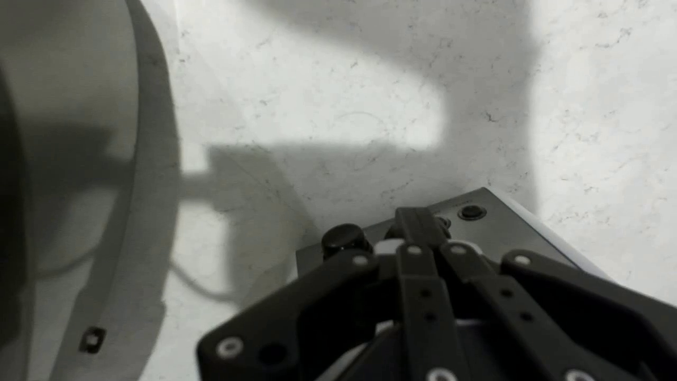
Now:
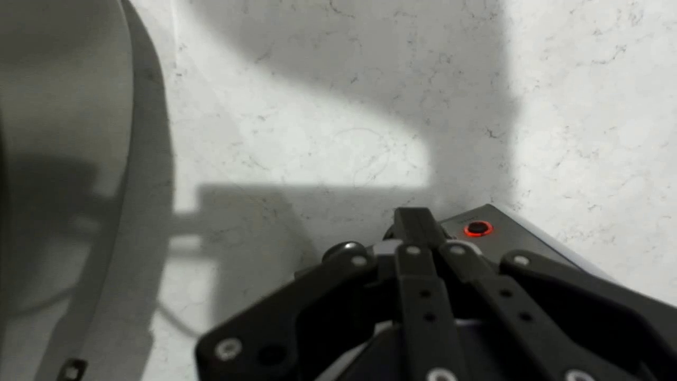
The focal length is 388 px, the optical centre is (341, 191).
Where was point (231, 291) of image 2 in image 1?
[237, 266]
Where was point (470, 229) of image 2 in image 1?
[464, 213]
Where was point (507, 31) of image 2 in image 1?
[510, 14]
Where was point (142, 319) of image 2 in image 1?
[155, 291]
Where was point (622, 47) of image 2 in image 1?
[627, 30]
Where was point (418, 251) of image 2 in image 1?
on the gripper
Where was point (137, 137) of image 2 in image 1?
[143, 122]
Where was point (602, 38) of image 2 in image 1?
[607, 21]
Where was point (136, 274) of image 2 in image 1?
[147, 250]
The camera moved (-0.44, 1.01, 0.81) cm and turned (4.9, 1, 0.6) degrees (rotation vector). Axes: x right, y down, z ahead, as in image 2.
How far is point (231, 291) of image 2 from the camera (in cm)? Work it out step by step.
In image 1: (237, 266)
Lens distortion: small
Corrected for the turn = (237, 266) rotated by (-4.9, -1, -0.6) degrees = (228, 303)
Shift in y = 303 - 291 = 12 px
Pixels from centre = 303 - 191 = 112 px
Depth = (focal length * move down - pixels from centre * move ahead) / shift = (388 * 1.01 - 112 * 0.81) / 12 = (391.88 - 90.72) / 12 = 301.16 / 12 = 25.1 cm
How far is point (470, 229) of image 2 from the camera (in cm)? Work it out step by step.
In image 1: (464, 213)
Lens distortion: small
Corrected for the turn = (464, 213) rotated by (-4.9, -1, -0.6) degrees = (458, 245)
Shift in y = 245 - 229 = 16 px
Pixels from centre = 245 - 191 = 54 px
Depth = (focal length * move down - pixels from centre * move ahead) / shift = (388 * 1.01 - 54 * 0.81) / 16 = (391.88 - 43.74) / 16 = 348.14 / 16 = 21.8 cm
